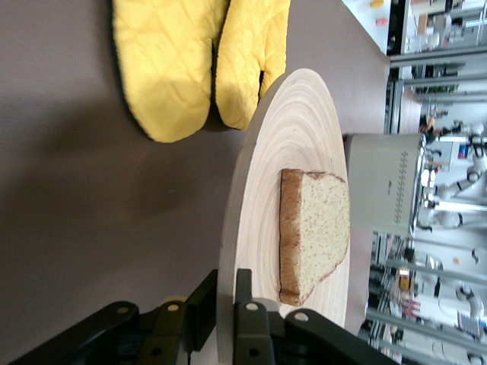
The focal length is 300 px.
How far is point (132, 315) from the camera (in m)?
0.108
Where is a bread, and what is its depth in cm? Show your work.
Pixel: (316, 228)
Edges: (314, 172), (314, 289)
Apparent size = 289 - 172 = 117 px
Real size ≈ 10.9 cm
Depth = focal length * real size / apparent size = 300 * 10.9 / 117 = 27.9 cm
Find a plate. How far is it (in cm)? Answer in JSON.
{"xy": [265, 175], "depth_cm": 21.6}
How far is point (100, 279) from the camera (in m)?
0.214
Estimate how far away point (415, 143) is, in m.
0.646
